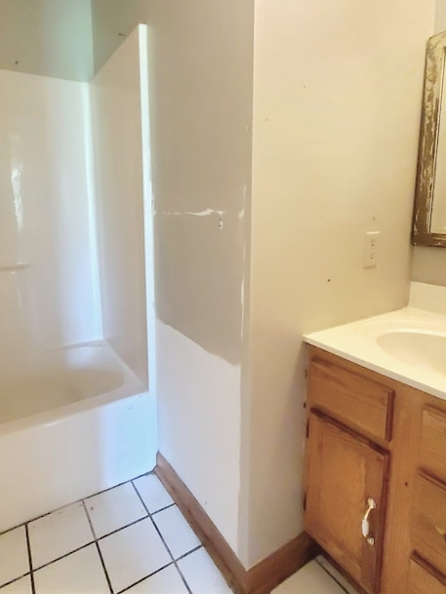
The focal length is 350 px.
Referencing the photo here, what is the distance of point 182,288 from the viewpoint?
1.24 meters

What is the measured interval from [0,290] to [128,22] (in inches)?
55.2

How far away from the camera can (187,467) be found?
4.55ft

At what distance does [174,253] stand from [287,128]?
59 cm

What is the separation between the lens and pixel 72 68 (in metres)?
1.71

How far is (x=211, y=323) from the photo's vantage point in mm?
1097

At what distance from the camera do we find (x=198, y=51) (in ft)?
3.06

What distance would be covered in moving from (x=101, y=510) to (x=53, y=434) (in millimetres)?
361

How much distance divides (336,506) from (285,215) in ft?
2.76

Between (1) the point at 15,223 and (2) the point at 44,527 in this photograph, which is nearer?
(2) the point at 44,527

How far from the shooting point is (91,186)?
6.21ft

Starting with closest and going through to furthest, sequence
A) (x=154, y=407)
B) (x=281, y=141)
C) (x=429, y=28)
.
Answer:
(x=281, y=141) → (x=429, y=28) → (x=154, y=407)

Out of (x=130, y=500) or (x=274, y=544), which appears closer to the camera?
(x=274, y=544)

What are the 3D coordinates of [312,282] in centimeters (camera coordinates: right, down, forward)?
(26, -5, 101)

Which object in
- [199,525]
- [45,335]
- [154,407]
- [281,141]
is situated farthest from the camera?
[45,335]

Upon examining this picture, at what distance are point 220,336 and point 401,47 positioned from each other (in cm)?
104

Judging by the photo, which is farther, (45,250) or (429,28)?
(45,250)

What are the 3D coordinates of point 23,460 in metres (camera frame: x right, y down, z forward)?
(-0.73, 0.59, 1.31)

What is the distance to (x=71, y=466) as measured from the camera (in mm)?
1419

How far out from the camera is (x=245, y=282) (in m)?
0.91

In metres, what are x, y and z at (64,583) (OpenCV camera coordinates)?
(-0.49, 0.88, 1.16)

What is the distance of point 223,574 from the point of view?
1.20 metres

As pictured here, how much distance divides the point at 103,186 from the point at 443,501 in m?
1.76
